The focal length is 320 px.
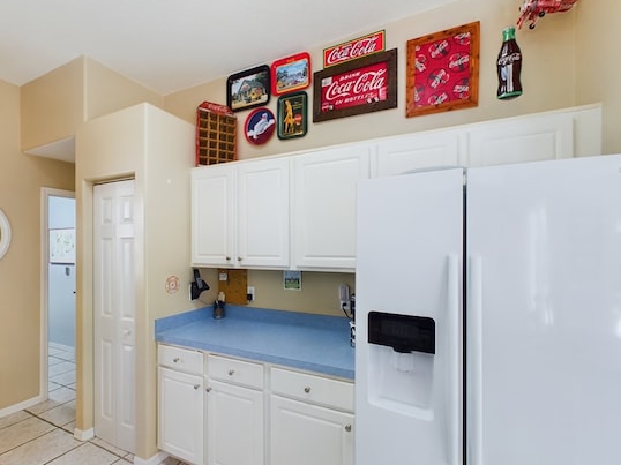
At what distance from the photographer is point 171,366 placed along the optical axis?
206cm

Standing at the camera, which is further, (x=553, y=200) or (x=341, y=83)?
(x=341, y=83)

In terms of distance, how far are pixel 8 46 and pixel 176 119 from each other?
1.36 meters

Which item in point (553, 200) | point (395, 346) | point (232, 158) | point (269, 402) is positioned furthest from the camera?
point (232, 158)

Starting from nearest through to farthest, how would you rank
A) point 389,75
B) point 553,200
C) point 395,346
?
point 553,200, point 395,346, point 389,75

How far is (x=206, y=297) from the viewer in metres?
2.56

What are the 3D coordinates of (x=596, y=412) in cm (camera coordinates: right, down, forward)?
(76, 48, 85)

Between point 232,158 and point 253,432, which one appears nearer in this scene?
point 253,432

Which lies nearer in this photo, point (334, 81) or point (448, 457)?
point (448, 457)

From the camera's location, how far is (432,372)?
108cm

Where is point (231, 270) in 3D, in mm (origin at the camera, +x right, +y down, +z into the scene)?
(-648, 311, 2570)

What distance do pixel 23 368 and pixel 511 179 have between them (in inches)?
157

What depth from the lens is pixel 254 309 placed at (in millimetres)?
2455

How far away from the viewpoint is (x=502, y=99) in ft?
5.92

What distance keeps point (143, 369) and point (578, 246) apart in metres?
2.35

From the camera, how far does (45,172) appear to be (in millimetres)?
3041

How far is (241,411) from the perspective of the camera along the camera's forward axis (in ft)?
5.91

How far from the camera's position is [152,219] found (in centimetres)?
213

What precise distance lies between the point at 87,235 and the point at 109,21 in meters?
1.50

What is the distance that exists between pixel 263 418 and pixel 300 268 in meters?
0.86

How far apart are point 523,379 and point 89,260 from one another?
2.74 metres

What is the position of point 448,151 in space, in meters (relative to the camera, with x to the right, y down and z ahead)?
(0.70, -0.41, 1.64)

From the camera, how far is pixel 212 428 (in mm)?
1890
